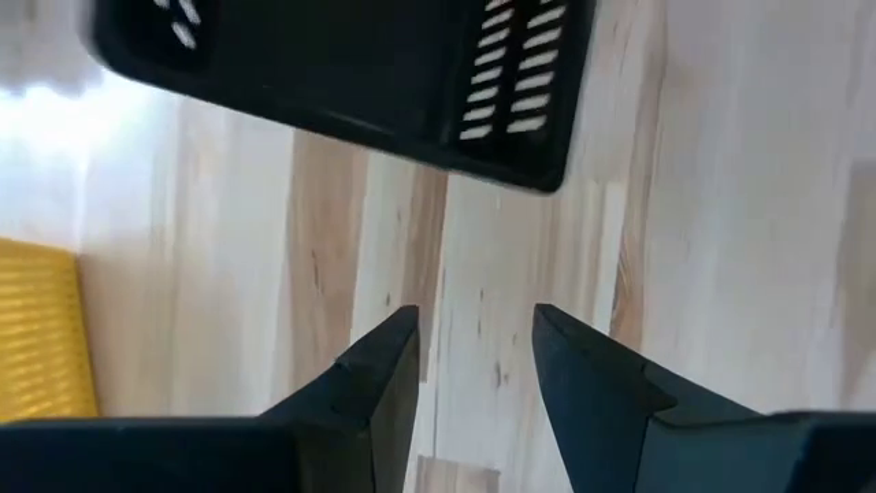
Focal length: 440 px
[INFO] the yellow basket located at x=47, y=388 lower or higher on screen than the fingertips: Lower.
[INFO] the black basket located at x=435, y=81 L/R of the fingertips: Left.
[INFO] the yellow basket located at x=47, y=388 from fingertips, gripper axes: 21.6 centimeters to the left / 9.0 centimeters down / 9.3 centimeters forward.
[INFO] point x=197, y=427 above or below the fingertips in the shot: Below.
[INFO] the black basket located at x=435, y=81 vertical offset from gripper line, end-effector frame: 5.9 centimeters up.
